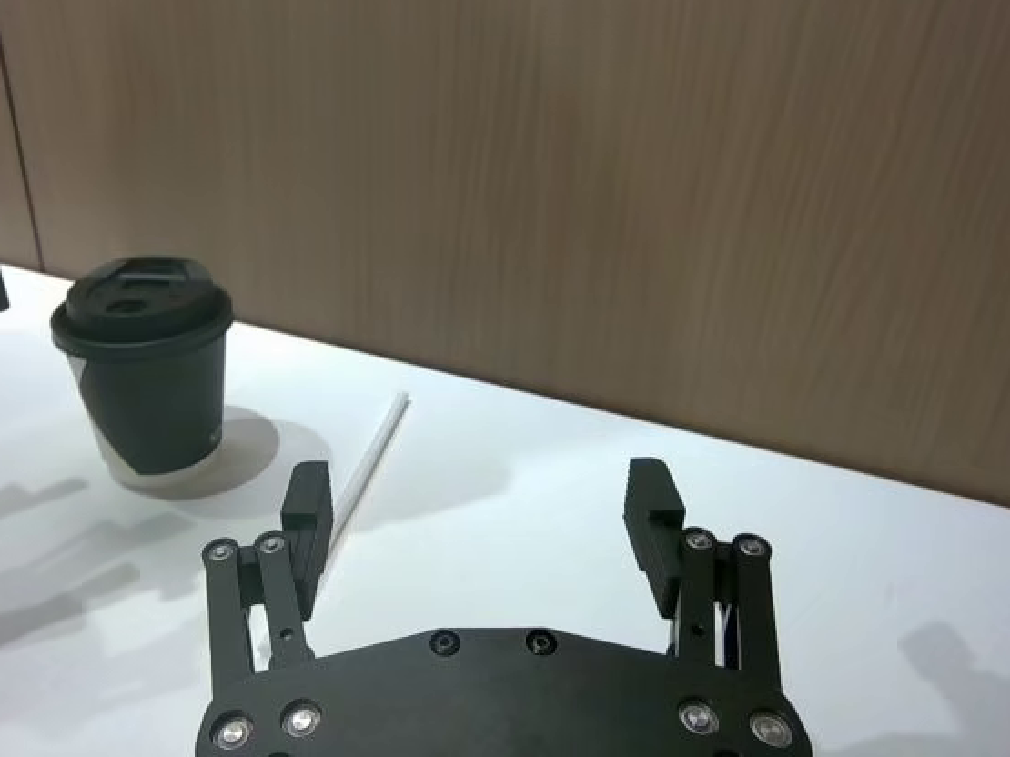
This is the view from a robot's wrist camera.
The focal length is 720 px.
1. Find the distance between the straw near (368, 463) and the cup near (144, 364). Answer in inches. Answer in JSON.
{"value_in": 5.5}
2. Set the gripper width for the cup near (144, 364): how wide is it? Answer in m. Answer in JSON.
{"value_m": 0.078}
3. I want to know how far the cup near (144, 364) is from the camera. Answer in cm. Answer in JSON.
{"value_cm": 34.5}
